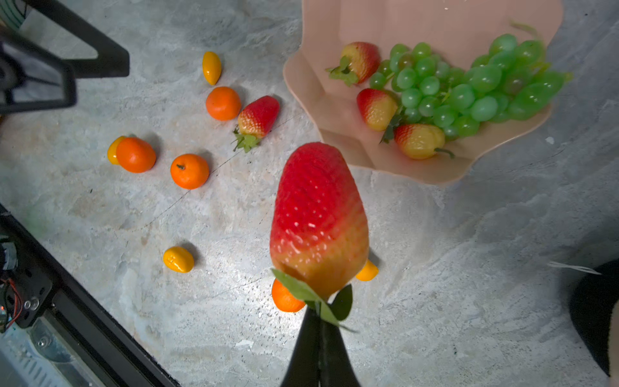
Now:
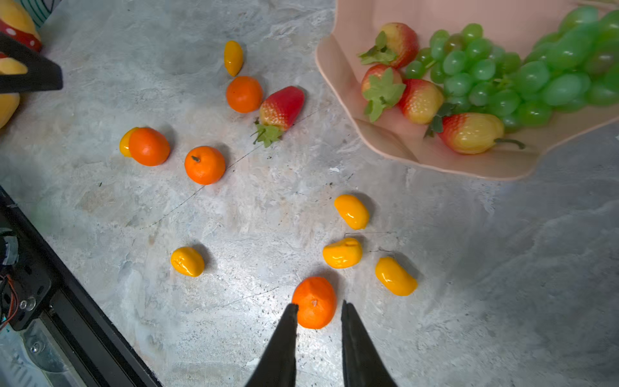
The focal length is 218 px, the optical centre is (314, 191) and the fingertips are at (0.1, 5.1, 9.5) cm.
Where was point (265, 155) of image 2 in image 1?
[246, 160]
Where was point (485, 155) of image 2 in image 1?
[429, 161]
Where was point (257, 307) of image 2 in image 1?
[243, 296]
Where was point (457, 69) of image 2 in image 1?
[408, 85]
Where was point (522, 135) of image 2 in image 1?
[459, 143]
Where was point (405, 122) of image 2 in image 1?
[365, 129]
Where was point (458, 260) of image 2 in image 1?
[414, 248]
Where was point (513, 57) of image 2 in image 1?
[458, 72]
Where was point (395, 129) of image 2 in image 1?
[357, 136]
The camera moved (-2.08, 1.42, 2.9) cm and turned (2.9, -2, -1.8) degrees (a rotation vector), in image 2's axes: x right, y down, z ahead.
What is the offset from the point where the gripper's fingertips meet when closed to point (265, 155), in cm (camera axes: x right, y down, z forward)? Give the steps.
Same point in image 1: (246, 160)
Lens distortion: small
Without the rotation = (246, 160) rotated by (-2.9, 2, 1.8) degrees = (255, 169)
Shift in y = 169 - 155 = 14 px
Pixels from centre = 169 - 191 = -22 px
Depth = (focal length · move down - pixels from centre · move ahead) / shift = (218 · 1.42 - (-22) · 2.9) / 14 = (309.56 - (-63.8)) / 14 = 373.36 / 14 = 26.7 cm
Right of the camera ≈ -6.0 cm
Down from the camera ≈ -4.1 cm
Offset = (right, down, depth) - fingertips = (-6.0, -4.1, 26.7) - (0.1, 5.1, 9.5) = (-6.1, -9.2, 17.2) cm
Would the fingertips close on that exact spot? no
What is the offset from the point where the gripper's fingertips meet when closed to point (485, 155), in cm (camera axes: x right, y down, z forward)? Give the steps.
Same point in image 1: (429, 161)
Lens distortion: small
Without the rotation = (429, 161) rotated by (-2.9, 2, 1.8) degrees = (439, 175)
Shift in x = 439 - 485 = -46 px
Pixels from centre = 439 - 314 = 125 px
Depth = (focal length · move right - pixels from centre · move ahead) / shift = (218 · (-2.08) - 125 · 2.9) / (-46) = (-453.44 - 362.5) / (-46) = -815.94 / (-46) = 17.7 cm
Right of the camera ≈ 13.8 cm
Down from the camera ≈ -2.7 cm
Offset = (right, down, depth) - fingertips = (13.8, -2.7, 17.7) - (0.1, 5.1, 9.5) = (13.7, -7.8, 8.2) cm
Would the fingertips close on that exact spot? no
